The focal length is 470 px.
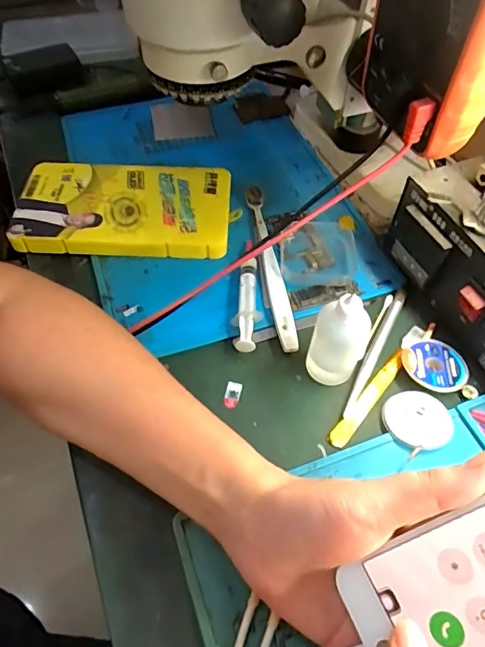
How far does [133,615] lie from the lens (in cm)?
26.4

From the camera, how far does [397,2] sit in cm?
26.5

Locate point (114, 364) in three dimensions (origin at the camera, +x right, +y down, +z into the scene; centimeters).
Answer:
(-7.8, 2.5, 29.0)

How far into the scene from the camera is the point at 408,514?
0.695 feet

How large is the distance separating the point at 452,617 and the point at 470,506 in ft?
0.149

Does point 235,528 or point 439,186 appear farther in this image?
point 439,186

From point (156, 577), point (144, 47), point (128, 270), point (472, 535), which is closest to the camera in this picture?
point (472, 535)

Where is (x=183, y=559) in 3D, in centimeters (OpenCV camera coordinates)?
(-3.5, 13.9, 28.4)

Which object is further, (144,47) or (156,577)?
(144,47)

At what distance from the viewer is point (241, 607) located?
10.63 inches

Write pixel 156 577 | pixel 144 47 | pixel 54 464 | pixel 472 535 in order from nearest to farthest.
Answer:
pixel 472 535 < pixel 156 577 < pixel 144 47 < pixel 54 464

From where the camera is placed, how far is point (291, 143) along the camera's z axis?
513 mm

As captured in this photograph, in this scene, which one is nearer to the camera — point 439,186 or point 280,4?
point 280,4

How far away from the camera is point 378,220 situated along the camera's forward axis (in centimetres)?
45.7

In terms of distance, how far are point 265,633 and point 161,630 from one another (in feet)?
0.186

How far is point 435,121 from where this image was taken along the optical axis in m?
0.269

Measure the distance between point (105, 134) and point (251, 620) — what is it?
0.528 m

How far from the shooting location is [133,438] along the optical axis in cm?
27.3

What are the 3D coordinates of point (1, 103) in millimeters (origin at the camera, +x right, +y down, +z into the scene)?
(-291, -266, 559)

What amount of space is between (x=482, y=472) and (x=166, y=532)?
183 mm

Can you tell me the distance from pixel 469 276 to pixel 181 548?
0.262 m

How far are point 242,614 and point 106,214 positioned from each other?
1.071 ft

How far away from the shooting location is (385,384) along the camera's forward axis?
35.0 cm
